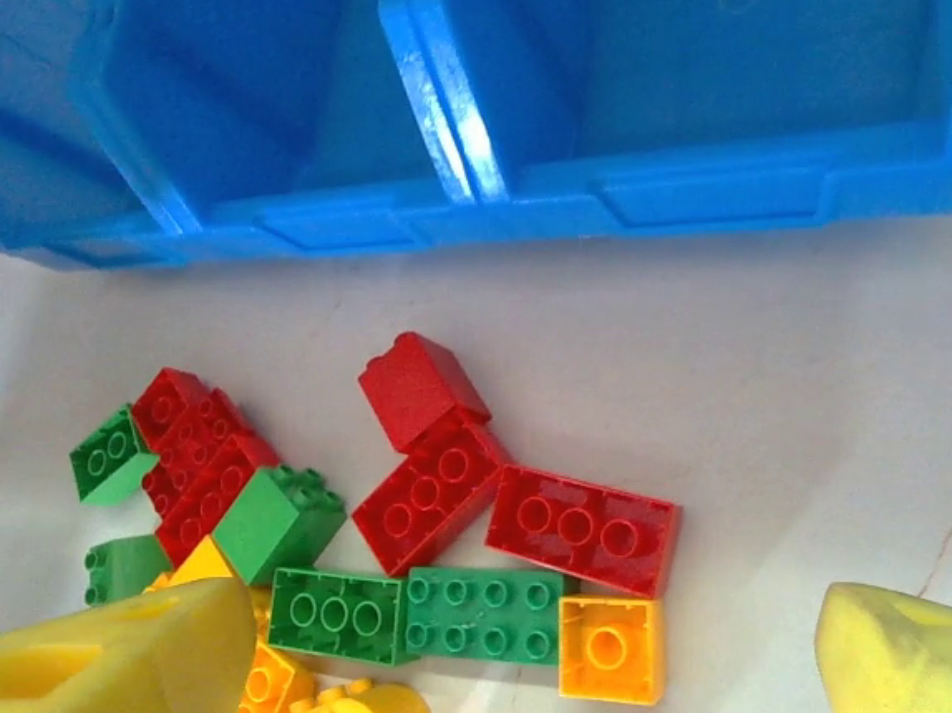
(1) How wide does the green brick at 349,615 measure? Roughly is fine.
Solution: 3 cm.
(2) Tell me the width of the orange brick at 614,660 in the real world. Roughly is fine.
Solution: 3 cm.
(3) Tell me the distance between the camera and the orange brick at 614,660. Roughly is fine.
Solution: 21 cm.
